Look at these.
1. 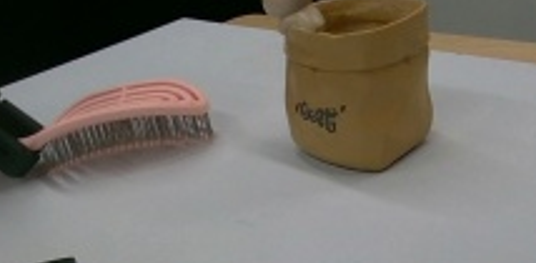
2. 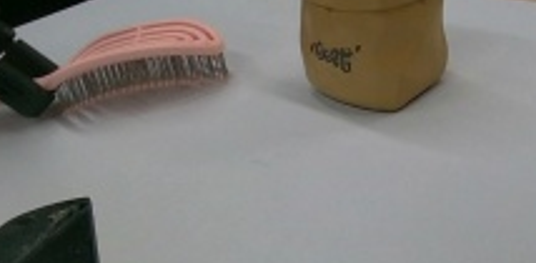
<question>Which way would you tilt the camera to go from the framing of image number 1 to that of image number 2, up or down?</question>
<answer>Down.</answer>
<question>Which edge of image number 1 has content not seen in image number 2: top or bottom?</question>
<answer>Top.</answer>
